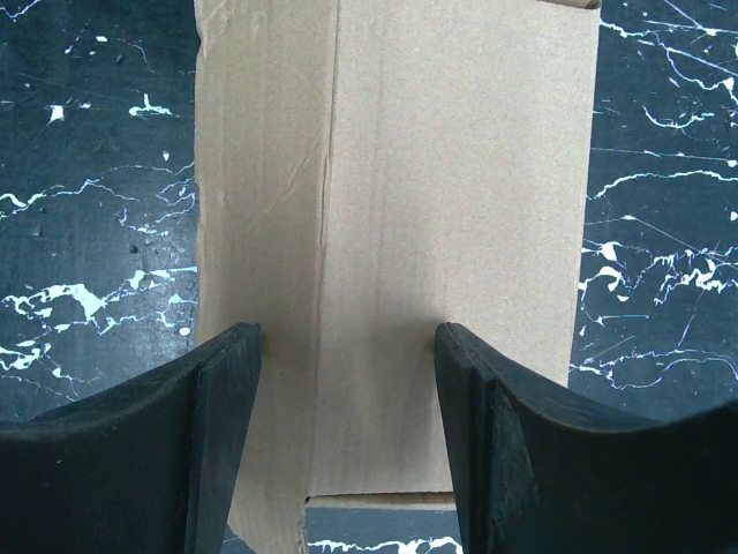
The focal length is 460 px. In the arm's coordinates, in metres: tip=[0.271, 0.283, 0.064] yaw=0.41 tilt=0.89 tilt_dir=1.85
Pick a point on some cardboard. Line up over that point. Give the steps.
Cardboard: pixel (393, 149)
Going straight down, the gripper lands at: (345, 332)
Error right in the picture ~ 0.015 m
Error up in the picture ~ 0.059 m
Picture right, in the arm's axes = (cos(yaw), sin(yaw)) = (cos(0.41), sin(0.41)) = (0.917, 0.399)
Picture up, in the arm's axes = (-sin(yaw), cos(yaw)) = (-0.399, 0.917)
Move = error right * picture right + error up * picture up = 0.015 * (0.917, 0.399) + 0.059 * (-0.399, 0.917) = (-0.010, 0.060) m
Target = tip + move = (0.271, 0.283) + (-0.010, 0.060) = (0.261, 0.343) m
Distance to move = sqrt((-0.010)**2 + 0.060**2) = 0.061 m
Already lined up (within 0.02 m)? 0.061 >= 0.02, so no
